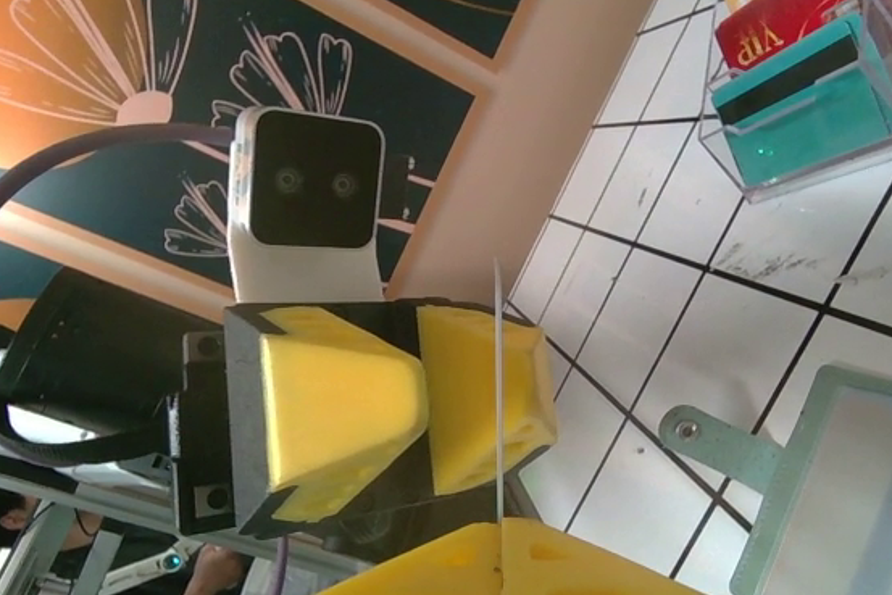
Q: In a top-to-bottom list of what's in the photo, would the red card at (x=787, y=12) be placed ahead of the teal credit card at (x=805, y=108)?
A: yes
Q: From the camera's view, is it false that the red card at (x=787, y=12) is to the left of the gripper?
A: yes
Q: A puck slides from the red card at (x=787, y=12) horizontally toward the right border of the image. Will it go over the image's central vertical line?
A: no
Q: In a y-up frame laid over the photo, is the y component of the offset vector from the red card at (x=787, y=12) toward the teal credit card at (x=805, y=108) positive or negative?
A: negative
